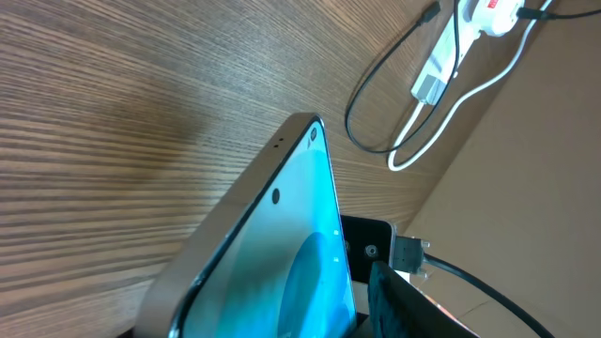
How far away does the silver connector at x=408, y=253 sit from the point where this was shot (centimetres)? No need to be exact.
19 cm from the camera.
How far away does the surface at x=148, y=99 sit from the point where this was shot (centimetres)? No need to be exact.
18 cm from the camera.
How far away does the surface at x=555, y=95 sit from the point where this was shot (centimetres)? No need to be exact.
64 cm from the camera.
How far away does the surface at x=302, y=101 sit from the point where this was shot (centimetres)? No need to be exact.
28 cm from the camera.
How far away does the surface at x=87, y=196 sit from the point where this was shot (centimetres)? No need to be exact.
19 cm from the camera.
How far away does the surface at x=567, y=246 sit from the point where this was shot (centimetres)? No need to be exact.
62 cm from the camera.
